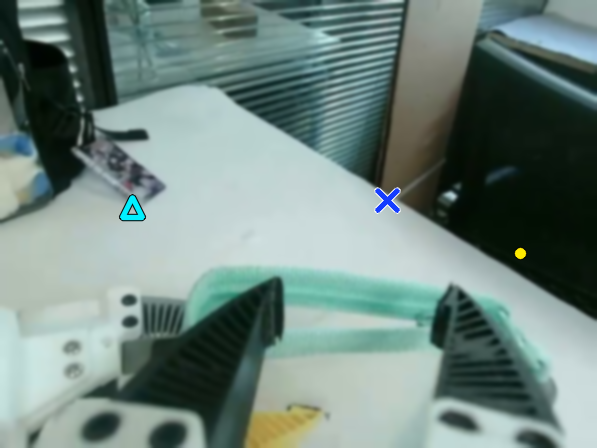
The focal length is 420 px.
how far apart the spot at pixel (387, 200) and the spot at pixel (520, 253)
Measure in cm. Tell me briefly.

Straight line: 21.8cm.

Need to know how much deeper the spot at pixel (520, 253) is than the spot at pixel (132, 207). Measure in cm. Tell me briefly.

The spot at pixel (520, 253) sits 12.0cm further back.

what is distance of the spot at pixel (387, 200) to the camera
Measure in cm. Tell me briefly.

Maybe 55.0cm.

